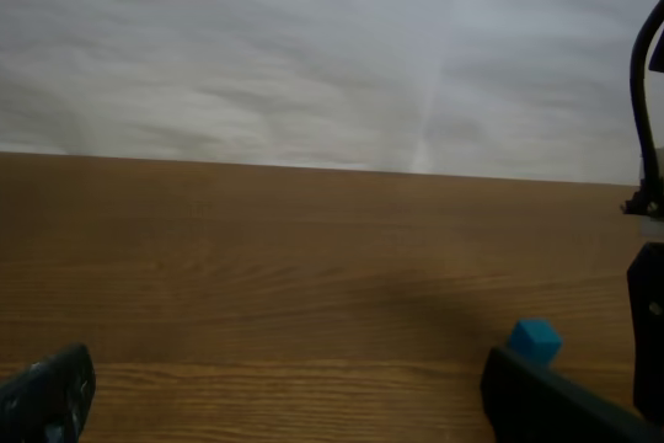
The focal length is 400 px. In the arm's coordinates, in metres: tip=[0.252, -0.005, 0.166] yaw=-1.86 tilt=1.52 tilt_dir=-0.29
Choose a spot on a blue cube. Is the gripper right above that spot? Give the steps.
Blue cube: pixel (534, 342)
Spot straight below the gripper: below the image
Offset right in the image: about 0.204 m
Offset up in the image: about 0.178 m
Image right, in the arm's axes = (cos(yaw), sin(yaw)) = (cos(-1.86), sin(-1.86)) = (-0.285, -0.958)
Image up, in the arm's axes = (-sin(yaw), cos(yaw)) = (0.958, -0.285)
Move = offset right * image right + offset up * image up = 0.204 * (-0.285, -0.958) + 0.178 * (0.958, -0.285) = (0.112, -0.246) m
New position = tip + move = (0.252, -0.005) + (0.112, -0.246) = (0.364, -0.251) m
Distance to move = sqrt(0.112^2 + (-0.246)^2) = 0.270 m
Lined up (within 0.02 m)? 0.270 >= 0.02, so no
